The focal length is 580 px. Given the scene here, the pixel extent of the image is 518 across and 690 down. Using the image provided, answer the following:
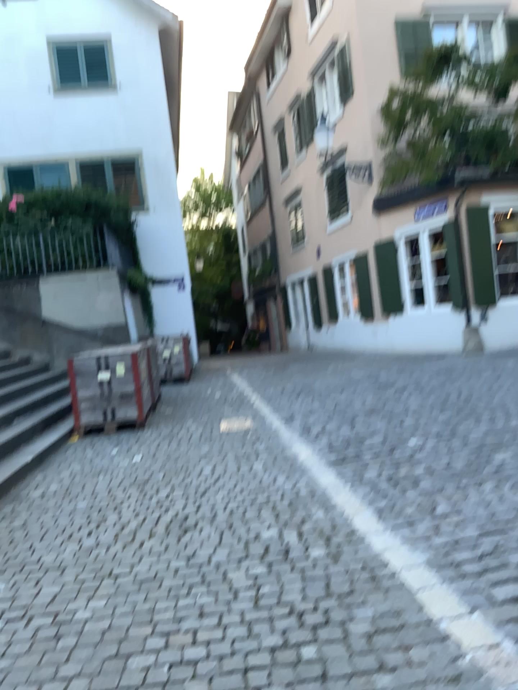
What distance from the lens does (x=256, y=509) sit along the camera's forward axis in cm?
378

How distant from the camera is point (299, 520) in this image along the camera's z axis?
11.5 ft

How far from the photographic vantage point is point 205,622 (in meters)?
2.44

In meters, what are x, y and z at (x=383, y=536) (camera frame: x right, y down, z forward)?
(0.67, 1.07, 3.12)

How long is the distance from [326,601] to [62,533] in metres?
1.90

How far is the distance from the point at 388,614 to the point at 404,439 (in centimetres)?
265

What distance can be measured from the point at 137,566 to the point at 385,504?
1514 mm

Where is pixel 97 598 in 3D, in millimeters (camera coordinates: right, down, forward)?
(-759, 1234, 2750)

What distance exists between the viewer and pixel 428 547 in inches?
115

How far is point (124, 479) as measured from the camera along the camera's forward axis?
4.70m

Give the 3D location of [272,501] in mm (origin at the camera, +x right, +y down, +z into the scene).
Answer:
(99, 1098, 3898)

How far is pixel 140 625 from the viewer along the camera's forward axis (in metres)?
2.47

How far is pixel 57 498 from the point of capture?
4.41 metres

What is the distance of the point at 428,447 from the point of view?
15.0 ft

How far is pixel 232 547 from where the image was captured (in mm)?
3207

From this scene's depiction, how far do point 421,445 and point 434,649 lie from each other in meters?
2.67
